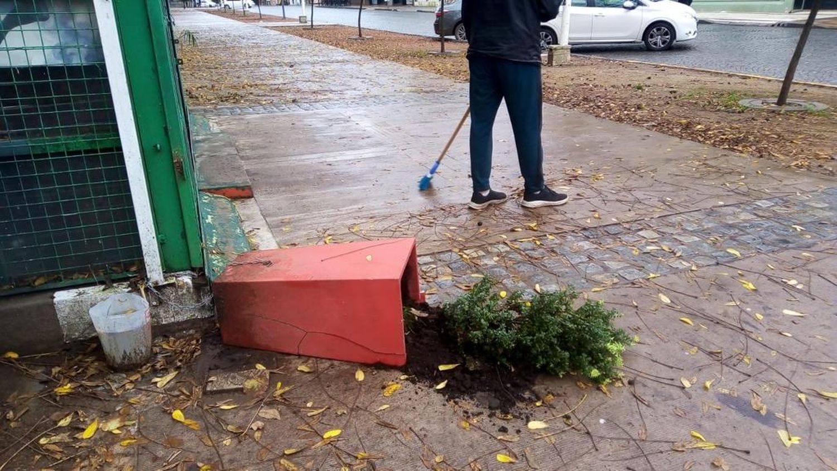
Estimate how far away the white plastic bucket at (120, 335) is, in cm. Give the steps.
Edges: (122, 292), (122, 368)
True size ~ 33.0 cm
Apparent size = 368 - 292 = 76 px
Focal length ~ 610 px
Distance from the camera = focal length * true size / apparent size = 610 * 33.0 / 76 = 264.9 cm
